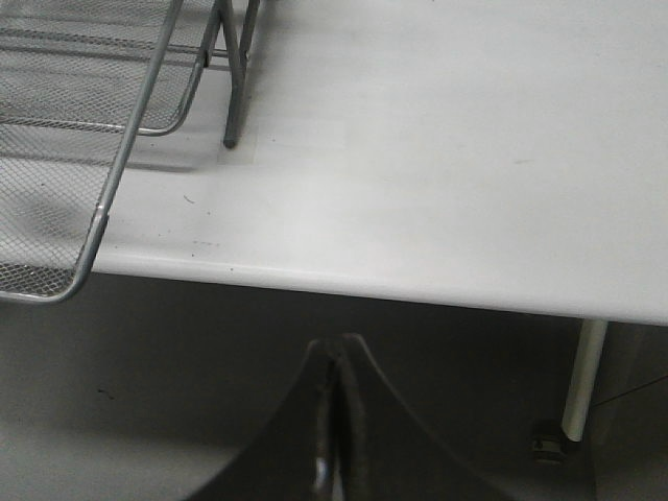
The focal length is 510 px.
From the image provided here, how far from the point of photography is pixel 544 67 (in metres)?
0.472

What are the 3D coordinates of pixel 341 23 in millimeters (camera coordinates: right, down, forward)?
(11, -206, 496)

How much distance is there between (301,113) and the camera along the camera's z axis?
444 millimetres

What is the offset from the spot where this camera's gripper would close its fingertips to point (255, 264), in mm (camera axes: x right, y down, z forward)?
(-58, -13, 261)

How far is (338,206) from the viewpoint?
402mm

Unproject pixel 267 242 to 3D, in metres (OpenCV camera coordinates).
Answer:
(-0.047, 0.003, 0.386)

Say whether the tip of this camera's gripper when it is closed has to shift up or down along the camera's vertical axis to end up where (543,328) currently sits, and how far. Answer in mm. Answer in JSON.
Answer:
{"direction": "down", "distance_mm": 120}

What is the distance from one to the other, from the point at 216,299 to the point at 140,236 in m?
0.530

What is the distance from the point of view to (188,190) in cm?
40.6

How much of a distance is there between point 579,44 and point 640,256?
0.721 feet

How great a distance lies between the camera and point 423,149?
16.84 inches

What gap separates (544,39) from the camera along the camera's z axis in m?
0.489

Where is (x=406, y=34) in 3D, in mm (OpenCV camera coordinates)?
(72, -193, 490)

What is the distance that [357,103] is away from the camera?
45.0 centimetres

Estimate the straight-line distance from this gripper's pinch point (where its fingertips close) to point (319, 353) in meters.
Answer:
0.016

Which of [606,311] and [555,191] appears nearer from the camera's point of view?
[606,311]

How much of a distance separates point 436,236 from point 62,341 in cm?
98.9

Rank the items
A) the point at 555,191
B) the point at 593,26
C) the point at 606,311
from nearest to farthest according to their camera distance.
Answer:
the point at 606,311 < the point at 555,191 < the point at 593,26

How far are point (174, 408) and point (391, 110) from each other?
0.840 meters

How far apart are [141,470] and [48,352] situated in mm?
319

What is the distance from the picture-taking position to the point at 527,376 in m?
0.982

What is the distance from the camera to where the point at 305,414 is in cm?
8.1

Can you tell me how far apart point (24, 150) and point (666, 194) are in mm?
516

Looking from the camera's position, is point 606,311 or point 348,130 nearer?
point 606,311

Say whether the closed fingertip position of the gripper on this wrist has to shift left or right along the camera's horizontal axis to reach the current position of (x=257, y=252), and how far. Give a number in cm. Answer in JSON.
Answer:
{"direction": "left", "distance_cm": 5.8}

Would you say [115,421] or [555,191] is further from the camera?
[115,421]

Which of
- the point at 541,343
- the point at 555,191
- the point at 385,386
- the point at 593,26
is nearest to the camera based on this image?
the point at 385,386
